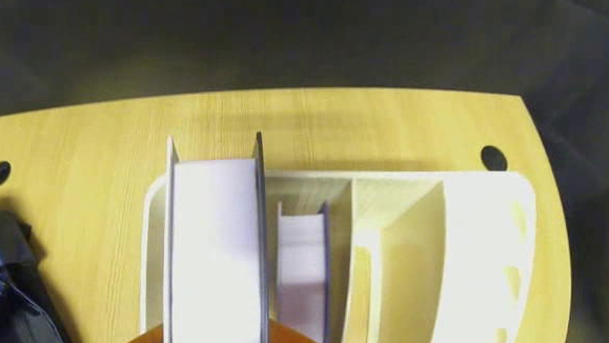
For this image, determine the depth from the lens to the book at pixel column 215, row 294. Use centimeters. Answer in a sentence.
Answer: Its depth is about 9.4 centimetres.
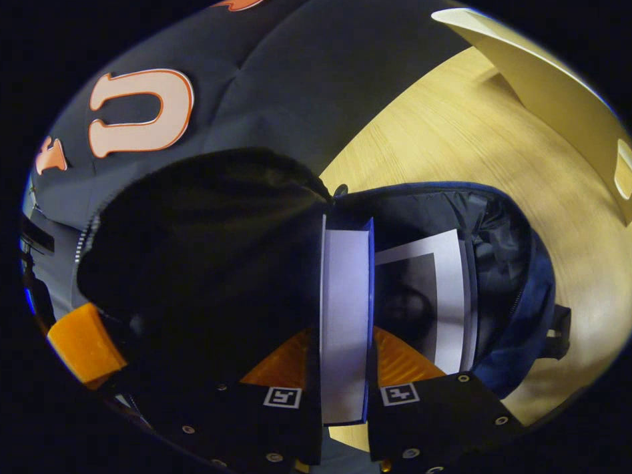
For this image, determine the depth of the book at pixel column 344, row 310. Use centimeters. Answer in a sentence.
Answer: Its depth is about 11.7 centimetres.
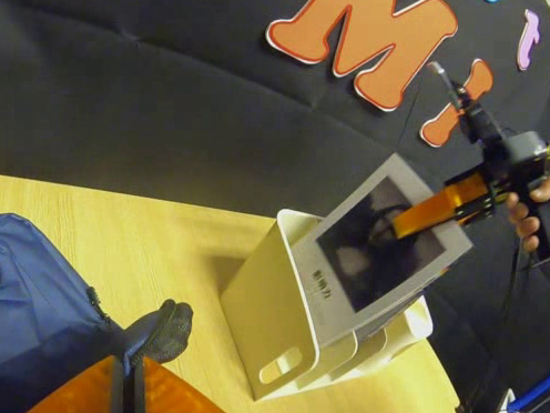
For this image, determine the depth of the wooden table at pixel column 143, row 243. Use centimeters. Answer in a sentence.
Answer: Its depth is about 53.7 centimetres.
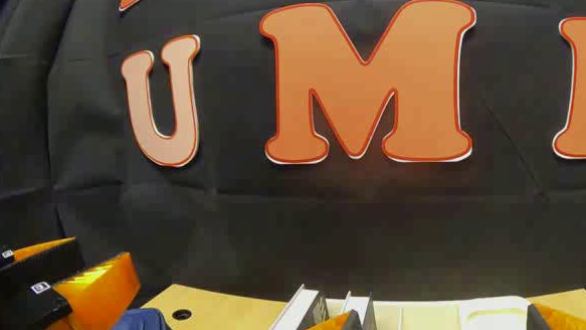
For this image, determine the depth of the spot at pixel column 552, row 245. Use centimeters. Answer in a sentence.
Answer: Its depth is about 45.4 centimetres.
